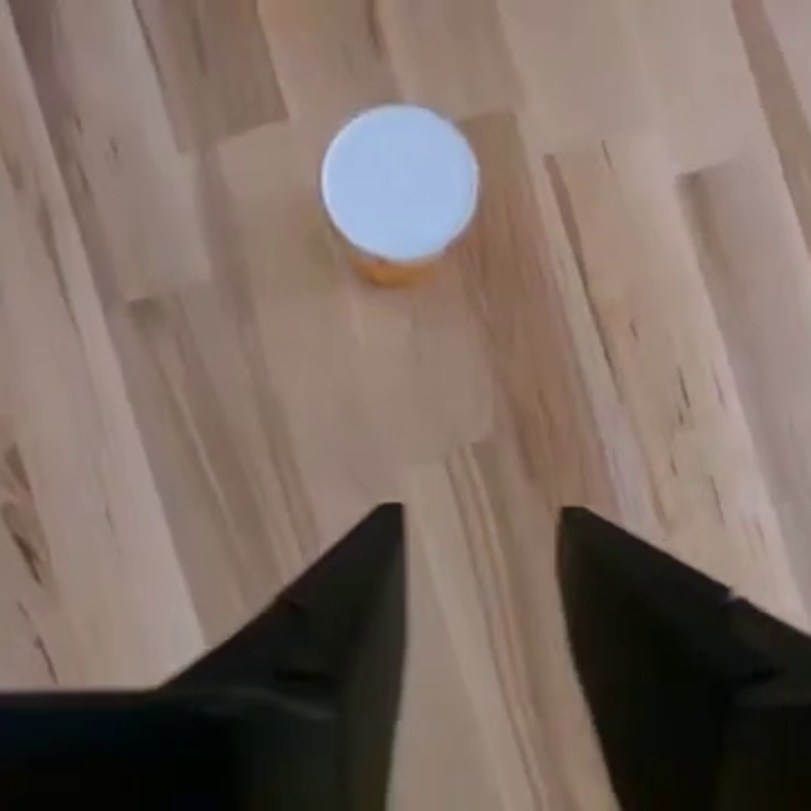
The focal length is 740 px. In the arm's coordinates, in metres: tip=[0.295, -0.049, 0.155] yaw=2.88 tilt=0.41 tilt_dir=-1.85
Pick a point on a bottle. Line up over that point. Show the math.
Bottle: at (399, 185)
Going straight down, the gripper lands at: (448, 479)
Offset right in the picture: about -0.017 m
Offset up in the picture: about 0.087 m
Picture right, in the arm's axes = (cos(yaw), sin(yaw)) = (cos(2.88), sin(2.88)) = (-0.966, 0.259)
Picture up, in the arm's axes = (-sin(yaw), cos(yaw)) = (-0.259, -0.966)
Move = offset right * picture right + offset up * picture up = -0.017 * (-0.966, 0.259) + 0.087 * (-0.259, -0.966) = (-0.006, -0.088) m
Target = tip + move = (0.295, -0.049) + (-0.006, -0.088) = (0.289, -0.137) m
Distance to move = sqrt((-0.006)^2 + (-0.088)^2) = 0.088 m
Lined up before the move (within 0.02 m)? 0.088 >= 0.02, so no
